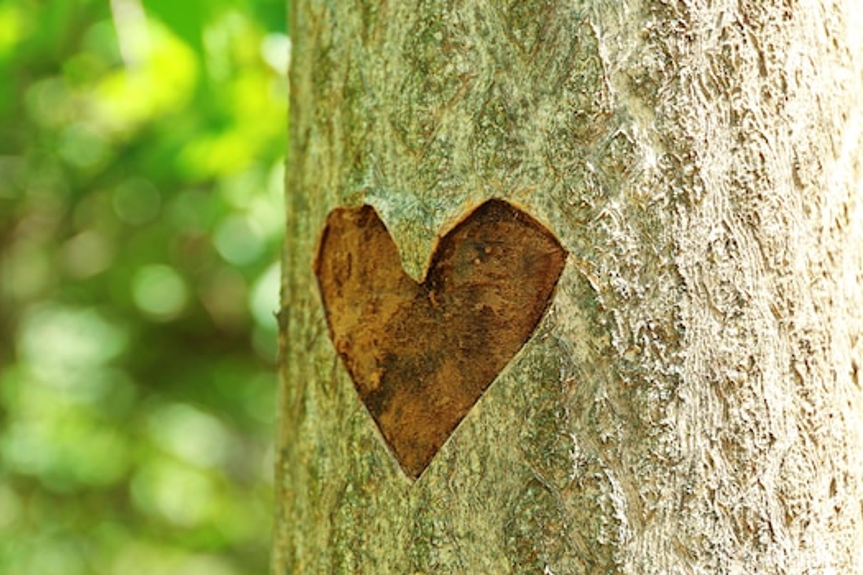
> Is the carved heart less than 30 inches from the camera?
Yes.
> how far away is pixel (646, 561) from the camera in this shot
The camera is 22.7 inches from pixel (646, 561).
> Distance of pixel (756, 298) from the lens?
Looks like 23.2 inches.
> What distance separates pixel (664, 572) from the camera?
About 22.7 inches from the camera.
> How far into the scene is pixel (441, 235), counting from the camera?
Its depth is about 23.7 inches.
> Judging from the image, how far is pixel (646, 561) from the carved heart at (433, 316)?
Straight line: 4.6 inches.
